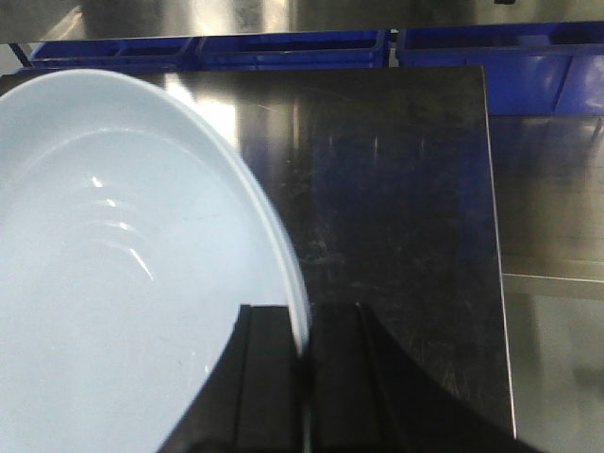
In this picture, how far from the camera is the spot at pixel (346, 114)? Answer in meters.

0.484

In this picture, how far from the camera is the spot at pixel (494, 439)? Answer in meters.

0.067

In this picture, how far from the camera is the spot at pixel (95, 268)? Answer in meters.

0.190

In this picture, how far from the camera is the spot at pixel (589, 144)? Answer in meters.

0.997

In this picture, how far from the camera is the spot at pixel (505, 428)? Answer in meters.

0.252

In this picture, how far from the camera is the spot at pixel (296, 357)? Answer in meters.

0.094

